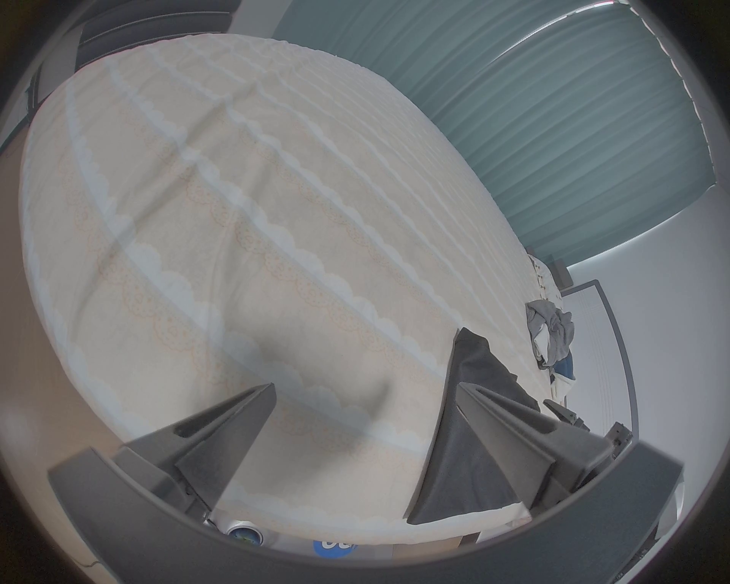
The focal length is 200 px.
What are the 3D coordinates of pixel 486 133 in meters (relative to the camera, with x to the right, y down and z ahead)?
(0.841, -1.090, 0.989)

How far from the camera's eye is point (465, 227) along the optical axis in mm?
389

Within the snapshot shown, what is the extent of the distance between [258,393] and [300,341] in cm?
4.7

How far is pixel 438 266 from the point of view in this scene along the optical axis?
0.842 ft

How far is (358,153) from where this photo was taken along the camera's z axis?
0.794ft

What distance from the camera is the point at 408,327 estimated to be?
184 millimetres

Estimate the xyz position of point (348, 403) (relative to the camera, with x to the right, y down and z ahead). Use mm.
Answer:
(-10, 76, 124)

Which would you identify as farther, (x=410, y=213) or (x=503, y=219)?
(x=503, y=219)

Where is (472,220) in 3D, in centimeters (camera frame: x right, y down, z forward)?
(27.5, -18.2, 44.7)

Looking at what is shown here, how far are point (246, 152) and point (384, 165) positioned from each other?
0.662 feet

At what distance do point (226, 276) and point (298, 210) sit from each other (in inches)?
3.26

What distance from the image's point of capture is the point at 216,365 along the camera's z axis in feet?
0.288

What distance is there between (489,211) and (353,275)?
0.809m

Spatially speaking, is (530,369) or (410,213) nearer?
(410,213)

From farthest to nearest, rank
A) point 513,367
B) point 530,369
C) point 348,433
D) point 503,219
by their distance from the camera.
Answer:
1. point 503,219
2. point 530,369
3. point 513,367
4. point 348,433

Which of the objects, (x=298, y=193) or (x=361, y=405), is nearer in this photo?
(x=361, y=405)

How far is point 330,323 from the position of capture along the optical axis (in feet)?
0.456

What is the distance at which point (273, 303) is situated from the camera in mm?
120

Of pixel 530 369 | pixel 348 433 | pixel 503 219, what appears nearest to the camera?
pixel 348 433

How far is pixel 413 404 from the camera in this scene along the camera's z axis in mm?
155

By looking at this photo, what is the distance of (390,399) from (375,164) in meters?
0.292

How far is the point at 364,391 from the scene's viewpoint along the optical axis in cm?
13.4

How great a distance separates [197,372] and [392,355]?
13.7cm
